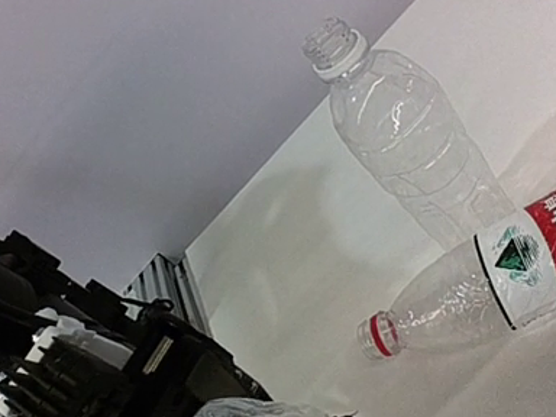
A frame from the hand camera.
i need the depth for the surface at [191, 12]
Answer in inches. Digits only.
25.1
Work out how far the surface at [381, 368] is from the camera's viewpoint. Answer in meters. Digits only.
0.352
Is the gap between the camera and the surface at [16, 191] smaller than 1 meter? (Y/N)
Y
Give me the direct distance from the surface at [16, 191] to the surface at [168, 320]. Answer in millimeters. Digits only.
548
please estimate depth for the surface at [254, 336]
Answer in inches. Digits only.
18.9
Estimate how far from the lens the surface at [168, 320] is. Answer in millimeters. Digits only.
211
